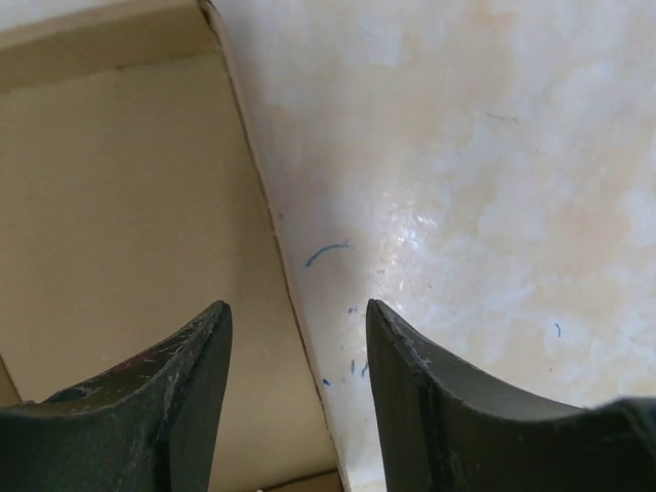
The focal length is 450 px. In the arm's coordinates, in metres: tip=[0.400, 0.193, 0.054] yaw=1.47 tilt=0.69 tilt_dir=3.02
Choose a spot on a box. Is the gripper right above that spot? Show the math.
Box: pixel (73, 222)
Where the gripper would land: (298, 283)
Error right in the picture ≈ -0.089 m
Error up in the picture ≈ 0.025 m
Picture right, in the arm's axes = (cos(yaw), sin(yaw)) = (cos(1.47), sin(1.47)) = (0.101, 0.995)
Picture up, in the arm's axes = (-sin(yaw), cos(yaw)) = (-0.995, 0.101)
Move = error right · picture right + error up · picture up = -0.089 · (0.101, 0.995) + 0.025 · (-0.995, 0.101) = (-0.034, -0.086) m
New position = tip + move = (0.400, 0.193) + (-0.034, -0.086) = (0.366, 0.107) m
Distance to move = √((-0.034)² + (-0.086)²) = 0.092 m
Lined up (within 0.02 m)? 0.092 ≥ 0.02, so no
